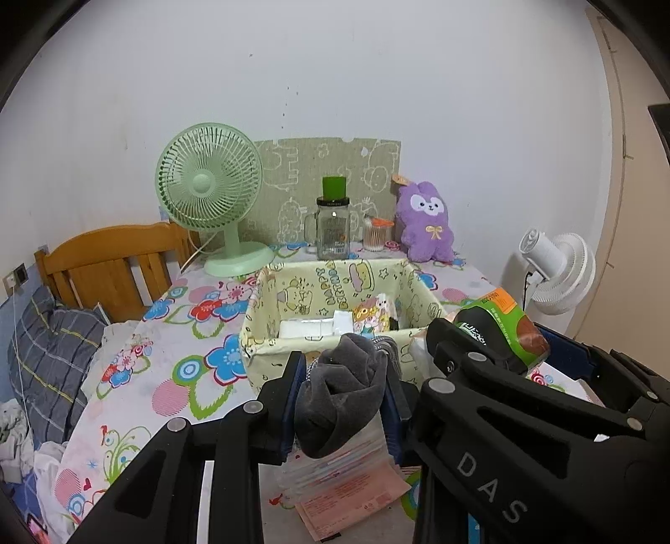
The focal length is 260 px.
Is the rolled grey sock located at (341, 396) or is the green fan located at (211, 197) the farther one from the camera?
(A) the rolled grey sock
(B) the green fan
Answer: B
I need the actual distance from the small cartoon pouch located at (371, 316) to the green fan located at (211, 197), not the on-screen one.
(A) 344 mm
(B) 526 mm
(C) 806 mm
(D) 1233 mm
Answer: A
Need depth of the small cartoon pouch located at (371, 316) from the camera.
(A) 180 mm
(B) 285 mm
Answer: B
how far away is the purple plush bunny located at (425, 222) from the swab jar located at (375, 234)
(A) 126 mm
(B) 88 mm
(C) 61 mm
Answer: A
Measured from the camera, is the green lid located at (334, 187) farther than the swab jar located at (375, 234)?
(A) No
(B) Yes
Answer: A
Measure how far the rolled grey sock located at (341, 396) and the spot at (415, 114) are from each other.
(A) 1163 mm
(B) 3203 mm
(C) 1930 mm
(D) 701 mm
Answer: D
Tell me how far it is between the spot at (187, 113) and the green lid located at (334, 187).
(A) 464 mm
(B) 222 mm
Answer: A
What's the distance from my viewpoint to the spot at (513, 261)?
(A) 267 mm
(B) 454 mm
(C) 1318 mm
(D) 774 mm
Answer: D
